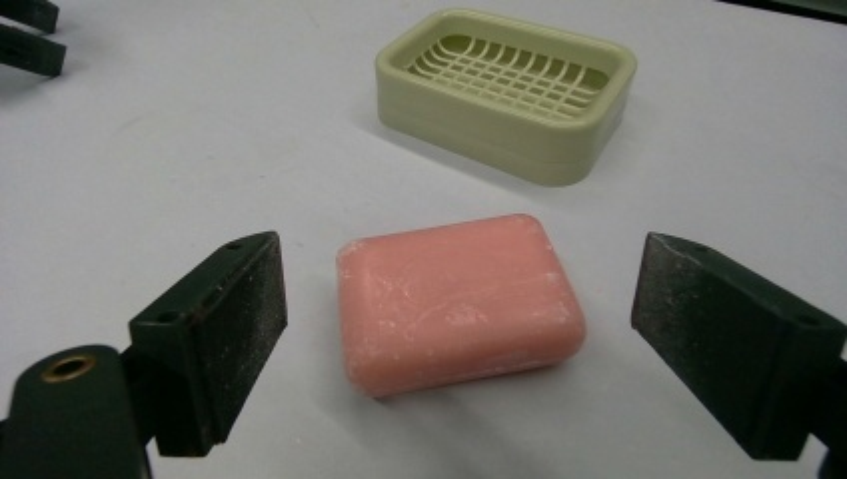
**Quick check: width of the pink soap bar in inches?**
2.1 inches

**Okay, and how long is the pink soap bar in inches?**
3.0 inches

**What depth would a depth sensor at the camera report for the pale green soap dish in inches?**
9.2 inches

